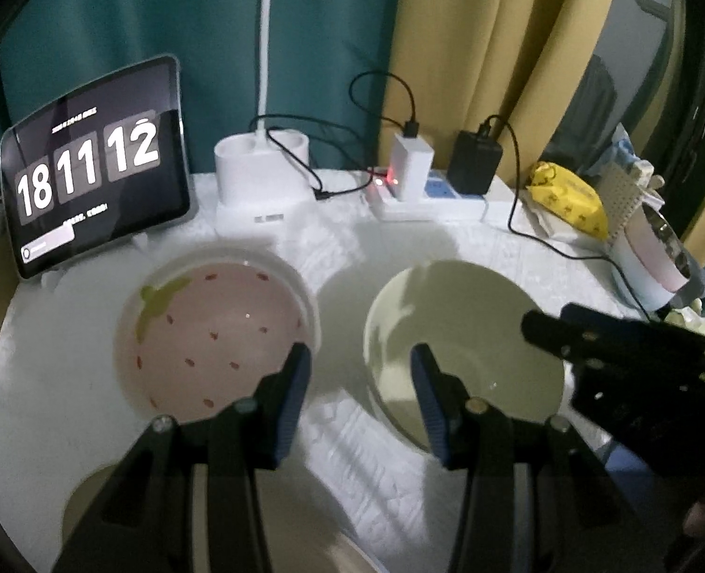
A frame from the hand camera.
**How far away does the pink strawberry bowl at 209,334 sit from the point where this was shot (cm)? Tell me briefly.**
I'd estimate 18.4cm.

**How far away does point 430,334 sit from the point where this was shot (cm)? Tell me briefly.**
I'd estimate 19.1cm.

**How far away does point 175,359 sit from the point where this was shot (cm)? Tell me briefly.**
I'd estimate 16.3cm.

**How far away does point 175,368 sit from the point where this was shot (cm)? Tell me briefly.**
I'd estimate 15.9cm.

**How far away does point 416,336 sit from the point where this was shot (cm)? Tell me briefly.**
I'd estimate 18.8cm.

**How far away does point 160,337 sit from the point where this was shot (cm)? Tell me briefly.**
I'd estimate 15.6cm.

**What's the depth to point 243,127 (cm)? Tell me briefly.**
The camera is 25.2cm from point 243,127.

